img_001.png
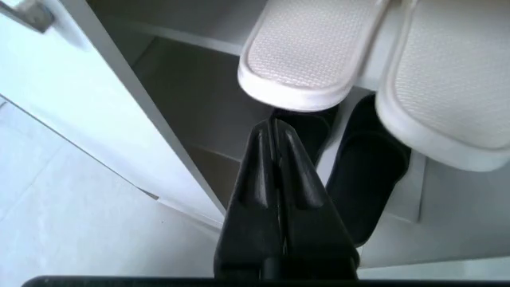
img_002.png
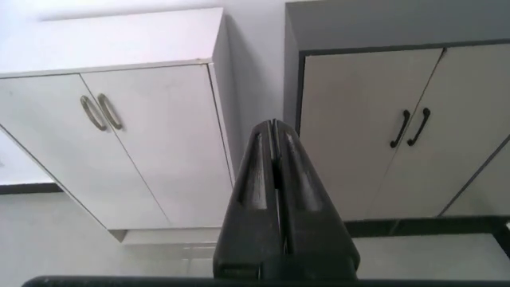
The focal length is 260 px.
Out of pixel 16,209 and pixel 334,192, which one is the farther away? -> It would be pixel 16,209.
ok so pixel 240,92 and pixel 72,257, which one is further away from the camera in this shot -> The farther one is pixel 72,257.
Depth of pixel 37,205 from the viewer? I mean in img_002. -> Maybe 111.9 cm.
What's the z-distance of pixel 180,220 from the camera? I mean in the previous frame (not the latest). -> Its depth is about 70.2 cm.
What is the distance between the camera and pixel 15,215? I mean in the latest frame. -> About 109.8 cm from the camera.
